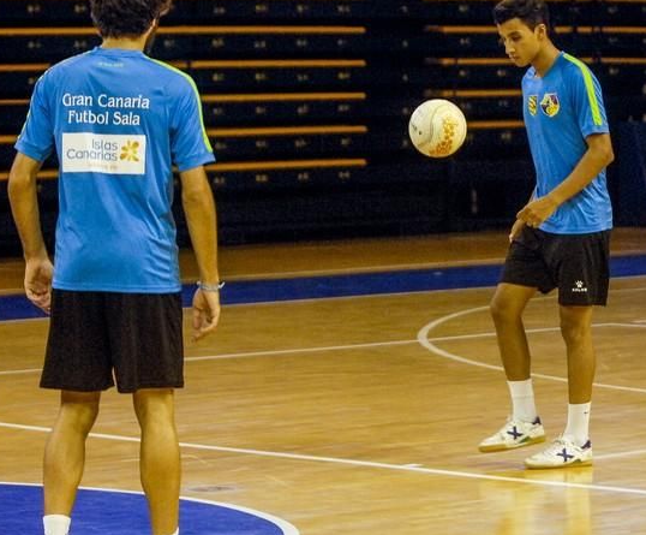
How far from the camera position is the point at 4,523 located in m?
12.1

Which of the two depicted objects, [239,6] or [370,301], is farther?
[239,6]

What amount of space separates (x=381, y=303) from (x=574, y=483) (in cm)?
1348

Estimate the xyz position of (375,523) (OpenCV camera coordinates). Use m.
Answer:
(0.19, 0.93, 12.04)

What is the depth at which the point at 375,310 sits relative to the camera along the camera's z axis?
25.9 m

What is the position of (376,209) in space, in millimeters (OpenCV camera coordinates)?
(627, -676, 38890)

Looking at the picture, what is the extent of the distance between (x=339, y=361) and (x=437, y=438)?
5235mm

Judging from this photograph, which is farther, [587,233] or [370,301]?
[370,301]

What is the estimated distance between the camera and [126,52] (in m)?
10.1

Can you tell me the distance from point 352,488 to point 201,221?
3.53m

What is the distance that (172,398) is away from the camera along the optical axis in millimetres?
10315

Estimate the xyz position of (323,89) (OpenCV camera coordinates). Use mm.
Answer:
(7, -2118, 39514)

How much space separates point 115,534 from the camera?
1164 centimetres

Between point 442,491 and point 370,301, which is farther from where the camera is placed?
point 370,301

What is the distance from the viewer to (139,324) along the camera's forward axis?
10.1m

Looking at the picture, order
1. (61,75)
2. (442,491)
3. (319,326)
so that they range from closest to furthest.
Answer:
(61,75) → (442,491) → (319,326)

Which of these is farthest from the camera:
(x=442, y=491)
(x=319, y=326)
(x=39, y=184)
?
(x=39, y=184)

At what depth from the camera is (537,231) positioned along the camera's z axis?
1448 centimetres

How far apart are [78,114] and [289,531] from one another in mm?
2306

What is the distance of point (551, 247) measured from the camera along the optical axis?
47.0ft

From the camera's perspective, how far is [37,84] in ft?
33.8

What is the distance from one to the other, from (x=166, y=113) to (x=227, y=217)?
87.8 ft

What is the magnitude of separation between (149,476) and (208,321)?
0.51m
